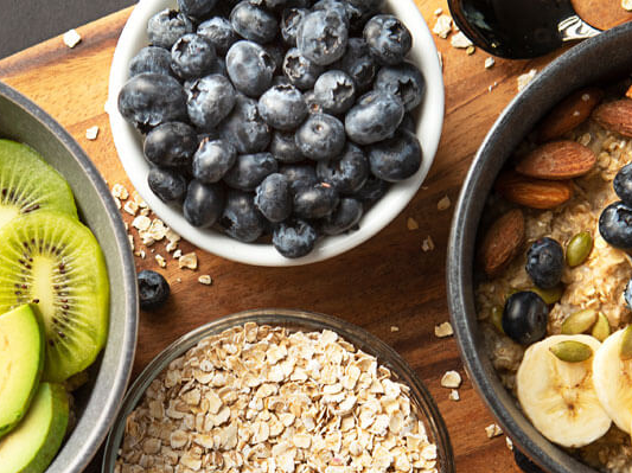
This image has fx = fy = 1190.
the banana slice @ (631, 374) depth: 341 millimeters
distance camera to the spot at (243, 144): 346 millimeters
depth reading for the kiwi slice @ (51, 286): 340 millimeters
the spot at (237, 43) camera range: 346 millimeters
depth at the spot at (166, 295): 378 millimeters
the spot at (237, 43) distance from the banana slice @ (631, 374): 147 millimeters
